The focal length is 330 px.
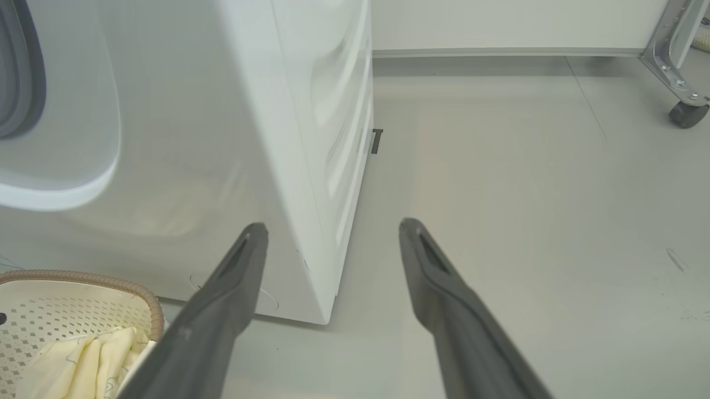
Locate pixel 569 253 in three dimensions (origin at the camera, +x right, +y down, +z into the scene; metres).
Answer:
(0.299, 0.075, 0.488)

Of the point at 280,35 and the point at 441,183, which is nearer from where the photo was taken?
the point at 280,35

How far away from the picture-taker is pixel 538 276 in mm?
468

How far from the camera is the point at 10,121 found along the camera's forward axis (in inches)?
9.24

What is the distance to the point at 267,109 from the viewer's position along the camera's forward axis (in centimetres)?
18.6

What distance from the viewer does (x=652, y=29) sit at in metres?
0.682

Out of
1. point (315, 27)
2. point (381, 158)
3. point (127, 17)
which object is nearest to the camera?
point (127, 17)

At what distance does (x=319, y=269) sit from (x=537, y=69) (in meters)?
0.768

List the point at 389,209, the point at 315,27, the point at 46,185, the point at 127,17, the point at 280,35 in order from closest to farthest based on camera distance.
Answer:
the point at 127,17 → the point at 280,35 → the point at 315,27 → the point at 46,185 → the point at 389,209

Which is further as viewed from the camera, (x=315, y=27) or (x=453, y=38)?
(x=453, y=38)

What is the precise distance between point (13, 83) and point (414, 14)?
2.274ft

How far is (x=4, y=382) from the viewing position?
1.222 feet

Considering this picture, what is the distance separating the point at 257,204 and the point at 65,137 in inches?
6.55

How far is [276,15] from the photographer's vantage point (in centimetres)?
18.0

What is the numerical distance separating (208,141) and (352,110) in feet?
0.859

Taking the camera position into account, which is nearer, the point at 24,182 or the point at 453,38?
the point at 24,182

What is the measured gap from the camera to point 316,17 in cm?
24.8

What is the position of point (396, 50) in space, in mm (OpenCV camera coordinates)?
(94, -343, 767)

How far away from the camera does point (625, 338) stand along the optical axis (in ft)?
1.345

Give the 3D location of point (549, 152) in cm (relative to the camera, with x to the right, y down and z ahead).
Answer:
(34.9, -8.5, 62.5)

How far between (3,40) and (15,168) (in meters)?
0.177

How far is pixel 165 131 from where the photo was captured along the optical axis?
193 mm

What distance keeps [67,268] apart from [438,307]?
532 millimetres
